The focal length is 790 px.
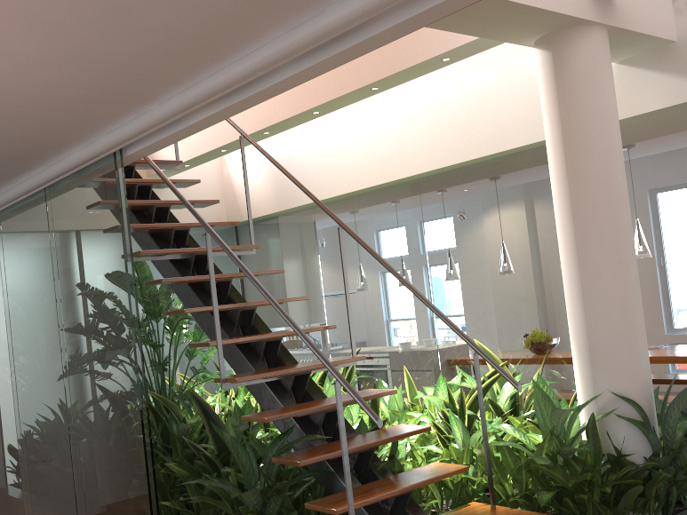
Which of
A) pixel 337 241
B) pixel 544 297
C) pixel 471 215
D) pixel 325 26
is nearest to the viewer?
pixel 325 26

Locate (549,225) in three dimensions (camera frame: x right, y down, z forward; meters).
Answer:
(1.24, -0.20, 4.81)

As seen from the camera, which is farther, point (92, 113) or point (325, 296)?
point (325, 296)

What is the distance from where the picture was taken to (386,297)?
5.92 metres

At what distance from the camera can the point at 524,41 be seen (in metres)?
3.70

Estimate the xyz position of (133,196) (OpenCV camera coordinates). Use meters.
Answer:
(-1.29, -0.37, 4.82)

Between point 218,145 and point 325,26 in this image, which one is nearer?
point 325,26

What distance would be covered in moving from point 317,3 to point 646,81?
2.48 meters

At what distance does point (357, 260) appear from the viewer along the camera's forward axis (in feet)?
20.1

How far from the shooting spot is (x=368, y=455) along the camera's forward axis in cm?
346

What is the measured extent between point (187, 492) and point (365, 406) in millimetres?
1967

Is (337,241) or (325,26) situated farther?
(337,241)

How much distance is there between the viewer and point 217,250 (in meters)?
4.40

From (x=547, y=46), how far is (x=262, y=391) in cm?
207

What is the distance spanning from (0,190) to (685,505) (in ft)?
13.3

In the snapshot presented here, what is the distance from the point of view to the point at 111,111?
320 centimetres

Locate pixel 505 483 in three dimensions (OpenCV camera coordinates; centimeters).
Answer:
(71, 100, 348)

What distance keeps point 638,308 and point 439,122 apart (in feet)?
7.01

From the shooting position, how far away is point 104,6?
2.14 meters

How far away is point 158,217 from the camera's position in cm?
480

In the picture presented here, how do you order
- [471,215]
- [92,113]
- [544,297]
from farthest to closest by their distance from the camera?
[471,215], [544,297], [92,113]

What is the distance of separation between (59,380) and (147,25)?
2691 millimetres

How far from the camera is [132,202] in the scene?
4.52 meters
